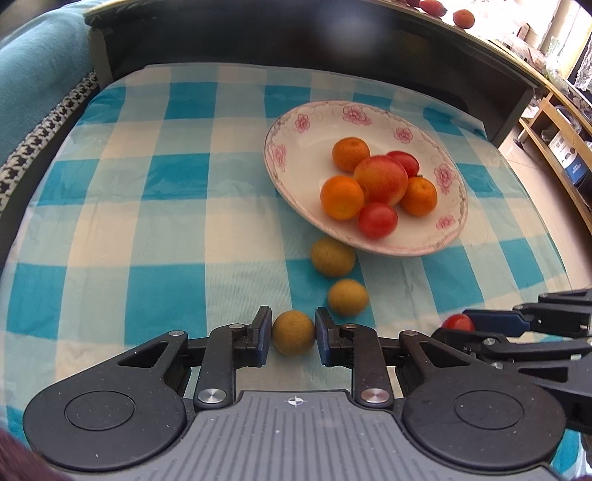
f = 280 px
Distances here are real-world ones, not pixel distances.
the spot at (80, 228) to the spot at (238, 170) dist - 6 in
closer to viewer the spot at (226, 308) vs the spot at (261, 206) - The spot at (226, 308)
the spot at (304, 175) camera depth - 9 in
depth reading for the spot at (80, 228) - 7 in
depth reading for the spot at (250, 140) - 10 in
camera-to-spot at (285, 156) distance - 9 in
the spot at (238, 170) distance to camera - 9 in
